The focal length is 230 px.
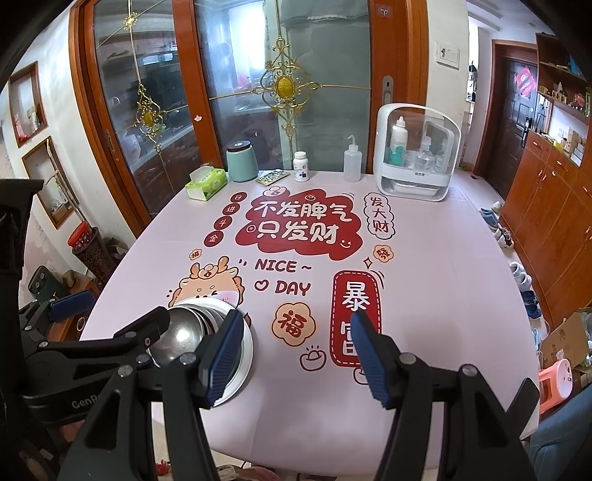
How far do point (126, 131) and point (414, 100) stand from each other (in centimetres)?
133.5

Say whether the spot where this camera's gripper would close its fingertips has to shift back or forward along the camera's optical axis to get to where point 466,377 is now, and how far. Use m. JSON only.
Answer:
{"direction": "back", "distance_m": 0.069}

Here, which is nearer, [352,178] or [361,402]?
[361,402]

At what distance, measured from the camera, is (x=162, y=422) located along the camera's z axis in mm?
265

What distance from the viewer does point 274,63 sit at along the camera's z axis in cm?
55.9

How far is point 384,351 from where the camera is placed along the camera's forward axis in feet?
0.286

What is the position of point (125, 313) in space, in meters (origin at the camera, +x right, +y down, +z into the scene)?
(-0.427, 0.145, 0.429)

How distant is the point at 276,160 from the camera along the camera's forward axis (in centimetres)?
85.9

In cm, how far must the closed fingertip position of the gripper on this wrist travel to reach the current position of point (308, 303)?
31.3

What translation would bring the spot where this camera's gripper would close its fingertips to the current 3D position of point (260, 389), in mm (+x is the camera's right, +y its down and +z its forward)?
(-62, 186, 194)

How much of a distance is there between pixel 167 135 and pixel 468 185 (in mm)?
3092

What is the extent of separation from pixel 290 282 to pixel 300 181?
429 millimetres

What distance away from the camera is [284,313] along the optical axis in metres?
0.423

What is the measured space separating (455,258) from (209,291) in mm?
603

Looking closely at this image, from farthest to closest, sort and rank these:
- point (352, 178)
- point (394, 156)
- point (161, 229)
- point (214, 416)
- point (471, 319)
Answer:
1. point (352, 178)
2. point (161, 229)
3. point (394, 156)
4. point (471, 319)
5. point (214, 416)

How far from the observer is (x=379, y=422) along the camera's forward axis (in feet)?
0.876

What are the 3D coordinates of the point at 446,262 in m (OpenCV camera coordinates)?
(0.371, 0.020, 0.472)

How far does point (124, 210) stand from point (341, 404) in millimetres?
1563

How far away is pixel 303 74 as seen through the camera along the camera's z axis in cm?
58.8

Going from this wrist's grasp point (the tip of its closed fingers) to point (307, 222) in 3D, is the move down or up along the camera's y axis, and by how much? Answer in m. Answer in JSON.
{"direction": "up", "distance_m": 0.122}

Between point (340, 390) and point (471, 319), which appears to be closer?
point (340, 390)

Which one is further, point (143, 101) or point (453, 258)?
point (143, 101)

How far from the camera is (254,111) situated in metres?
0.711

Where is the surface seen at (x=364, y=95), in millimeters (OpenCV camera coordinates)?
(231, -545, 610)

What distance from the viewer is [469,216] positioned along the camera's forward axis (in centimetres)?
59.1

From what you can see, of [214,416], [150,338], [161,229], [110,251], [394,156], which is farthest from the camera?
[110,251]

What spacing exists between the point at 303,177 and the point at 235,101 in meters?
0.405
